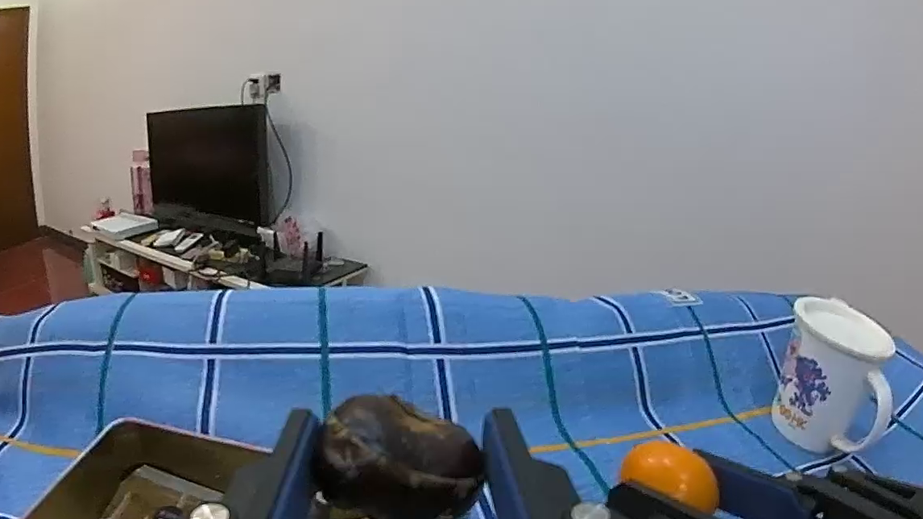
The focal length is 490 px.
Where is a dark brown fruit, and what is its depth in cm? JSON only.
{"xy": [407, 470], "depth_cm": 10.0}
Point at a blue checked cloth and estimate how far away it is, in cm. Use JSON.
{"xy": [600, 371], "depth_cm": 33.9}
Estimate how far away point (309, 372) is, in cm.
32.0
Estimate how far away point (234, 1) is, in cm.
163.9
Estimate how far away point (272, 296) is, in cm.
35.4
